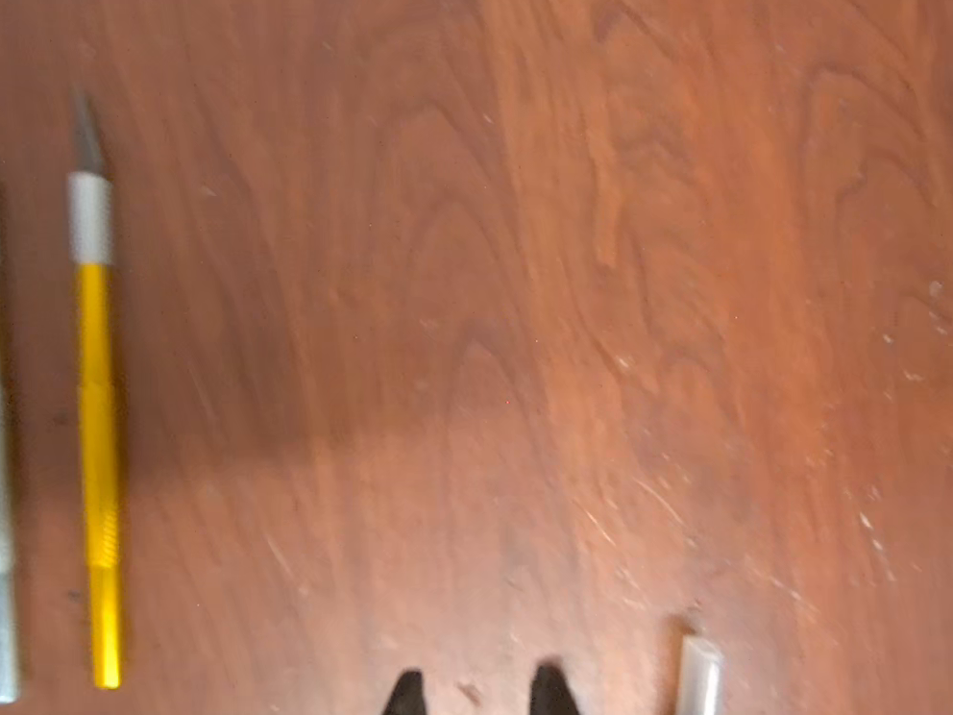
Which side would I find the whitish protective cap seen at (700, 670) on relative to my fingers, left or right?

right

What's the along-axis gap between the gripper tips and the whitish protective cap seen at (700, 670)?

approx. 6.2 centimetres

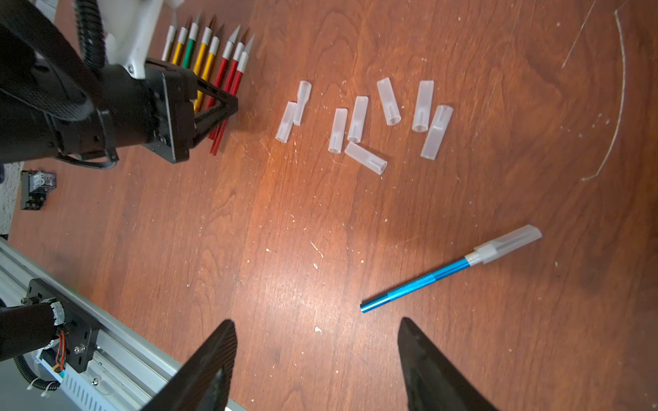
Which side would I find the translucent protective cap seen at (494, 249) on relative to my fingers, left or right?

right

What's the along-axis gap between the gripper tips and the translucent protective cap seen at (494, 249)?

approx. 7.8 centimetres

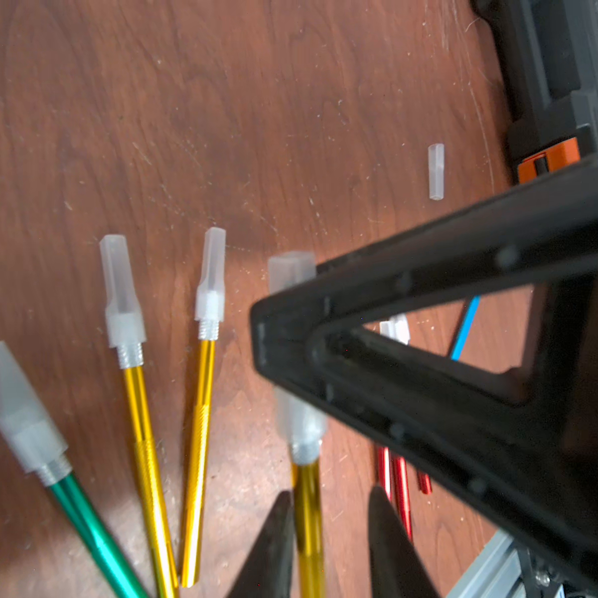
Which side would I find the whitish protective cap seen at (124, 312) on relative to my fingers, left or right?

left

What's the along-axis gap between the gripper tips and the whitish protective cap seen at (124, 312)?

approx. 5.2 centimetres

